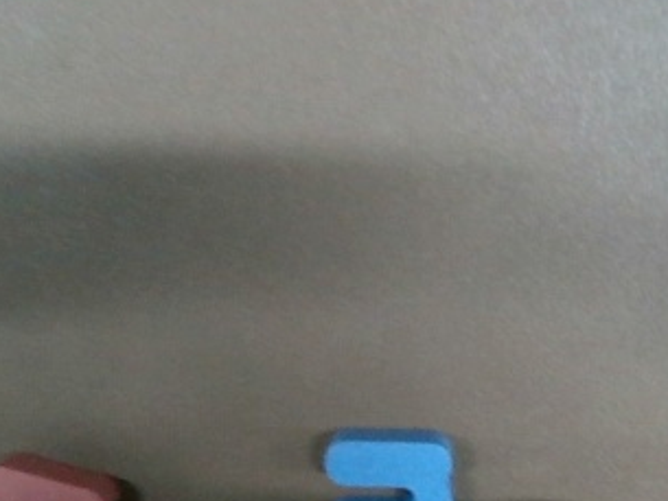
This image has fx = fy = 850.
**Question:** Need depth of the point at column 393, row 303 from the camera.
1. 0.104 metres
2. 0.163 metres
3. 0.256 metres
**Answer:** 2. 0.163 metres

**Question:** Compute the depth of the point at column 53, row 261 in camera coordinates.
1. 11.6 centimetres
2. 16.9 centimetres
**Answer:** 2. 16.9 centimetres

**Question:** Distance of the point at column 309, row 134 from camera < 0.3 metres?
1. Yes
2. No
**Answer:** 1. Yes

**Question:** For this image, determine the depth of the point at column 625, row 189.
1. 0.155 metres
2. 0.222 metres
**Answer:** 1. 0.155 metres

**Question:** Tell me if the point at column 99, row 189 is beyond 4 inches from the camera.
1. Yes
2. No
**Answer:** 1. Yes

